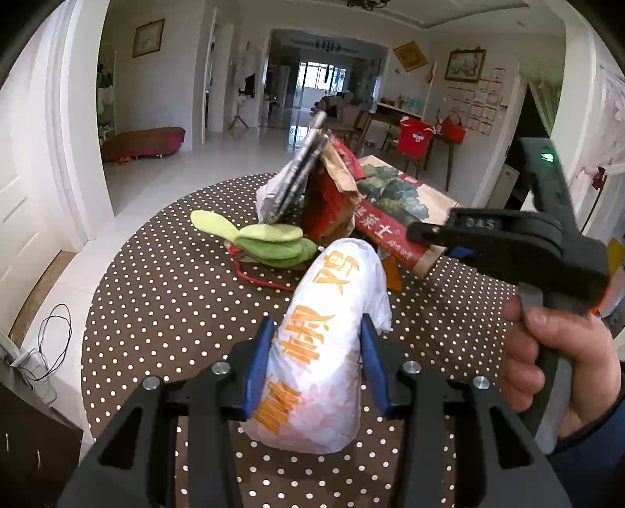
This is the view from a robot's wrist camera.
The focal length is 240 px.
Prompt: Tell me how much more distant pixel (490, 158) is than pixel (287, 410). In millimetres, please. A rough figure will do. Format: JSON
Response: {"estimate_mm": 1843}

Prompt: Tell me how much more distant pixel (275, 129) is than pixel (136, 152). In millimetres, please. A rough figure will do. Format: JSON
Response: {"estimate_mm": 1636}

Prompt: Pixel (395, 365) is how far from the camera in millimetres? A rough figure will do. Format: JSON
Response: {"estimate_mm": 79}

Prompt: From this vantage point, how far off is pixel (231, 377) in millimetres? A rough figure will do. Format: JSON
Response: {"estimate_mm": 73}

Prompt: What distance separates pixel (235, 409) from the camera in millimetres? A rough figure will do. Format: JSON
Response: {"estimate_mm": 61}

